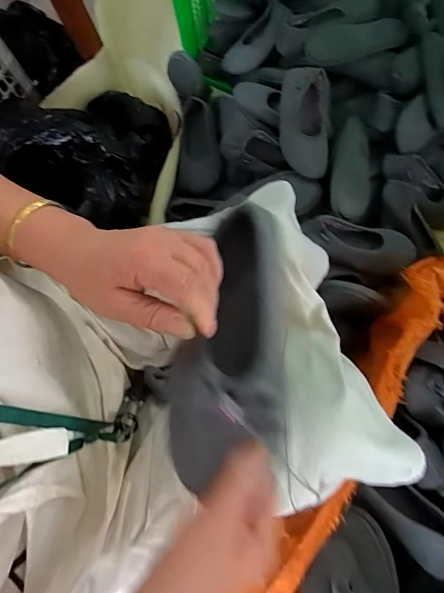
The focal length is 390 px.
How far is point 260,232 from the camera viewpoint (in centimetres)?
35.0

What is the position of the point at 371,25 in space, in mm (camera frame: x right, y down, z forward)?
(338, -609, 762)

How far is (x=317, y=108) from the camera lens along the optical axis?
29.80 inches

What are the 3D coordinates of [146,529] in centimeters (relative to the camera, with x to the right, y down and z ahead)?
(-6.9, 20.7, 40.4)

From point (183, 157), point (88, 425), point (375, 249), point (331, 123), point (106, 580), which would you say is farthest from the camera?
point (183, 157)

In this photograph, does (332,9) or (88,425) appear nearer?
(88,425)

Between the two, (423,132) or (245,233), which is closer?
(245,233)

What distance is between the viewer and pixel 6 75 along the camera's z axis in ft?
2.799

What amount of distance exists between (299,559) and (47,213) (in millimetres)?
478

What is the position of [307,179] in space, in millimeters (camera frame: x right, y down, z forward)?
(175, -245, 750)

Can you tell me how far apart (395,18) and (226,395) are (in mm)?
929

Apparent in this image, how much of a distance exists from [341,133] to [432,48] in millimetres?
246

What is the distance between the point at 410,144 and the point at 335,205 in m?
0.235

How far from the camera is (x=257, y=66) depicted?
854mm

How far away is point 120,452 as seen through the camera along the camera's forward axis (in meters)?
0.414

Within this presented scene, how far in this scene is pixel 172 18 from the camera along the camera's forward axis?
97.7 centimetres

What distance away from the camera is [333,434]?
0.400m

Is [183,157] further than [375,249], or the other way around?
[183,157]

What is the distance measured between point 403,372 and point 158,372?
36.7cm

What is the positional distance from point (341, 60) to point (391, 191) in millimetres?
322

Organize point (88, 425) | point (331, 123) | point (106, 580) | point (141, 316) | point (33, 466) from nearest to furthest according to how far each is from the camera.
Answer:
point (33, 466)
point (141, 316)
point (88, 425)
point (106, 580)
point (331, 123)

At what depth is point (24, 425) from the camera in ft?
0.857

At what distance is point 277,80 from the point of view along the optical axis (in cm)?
84.9
